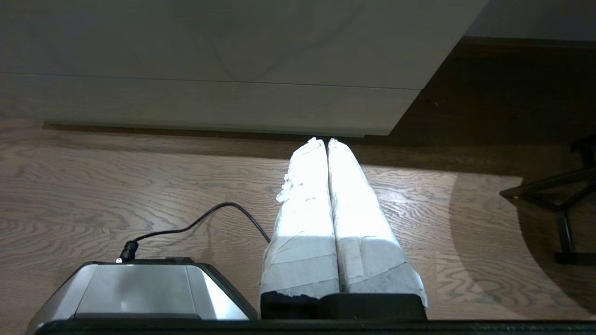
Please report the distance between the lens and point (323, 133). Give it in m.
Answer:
0.85 meters
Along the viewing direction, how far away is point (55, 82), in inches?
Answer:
25 inches
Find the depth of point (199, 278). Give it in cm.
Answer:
58 centimeters
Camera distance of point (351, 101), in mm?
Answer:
640 millimeters
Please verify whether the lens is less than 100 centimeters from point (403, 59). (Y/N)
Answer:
Y
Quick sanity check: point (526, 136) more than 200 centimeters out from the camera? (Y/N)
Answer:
N
